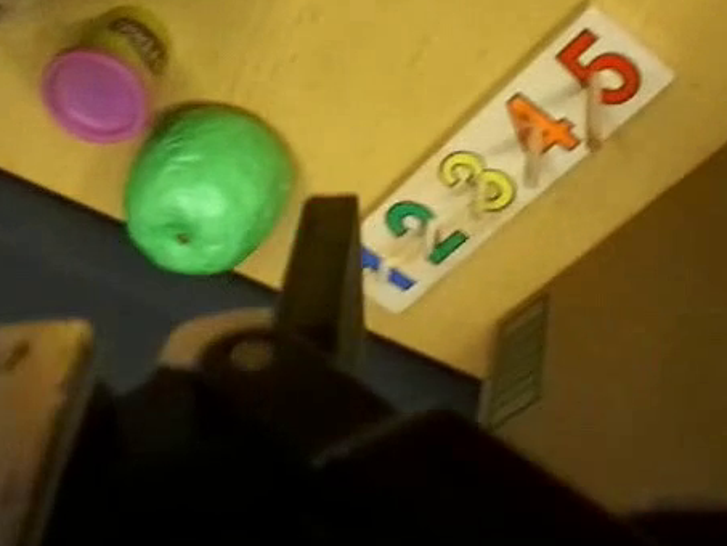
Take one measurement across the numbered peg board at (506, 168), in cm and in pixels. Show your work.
Real size ≈ 5.2 cm
Opposite edges: (464, 124), (534, 198)
Size in pixels = √((534 - 464)² + (198 - 124)²) = 102 px
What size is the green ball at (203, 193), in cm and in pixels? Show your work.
Real size ≈ 8.4 cm
Opposite edges: (157, 264), (254, 117)
Size in pixels = √((254 - 157)² + (264 - 117)²) = 176 px
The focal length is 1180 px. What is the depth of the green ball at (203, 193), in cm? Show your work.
Distance = focal length × real size / size in pixels = 1180 × 8.4 / 176 = 56.3 cm
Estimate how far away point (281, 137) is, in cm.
60.0
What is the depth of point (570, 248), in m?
0.608
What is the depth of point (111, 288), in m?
0.661
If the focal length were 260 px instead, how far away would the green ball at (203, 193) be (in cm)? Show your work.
Distance = focal length × real size / size in pixels = 260 × 8.4 / 176 = 12.4 cm
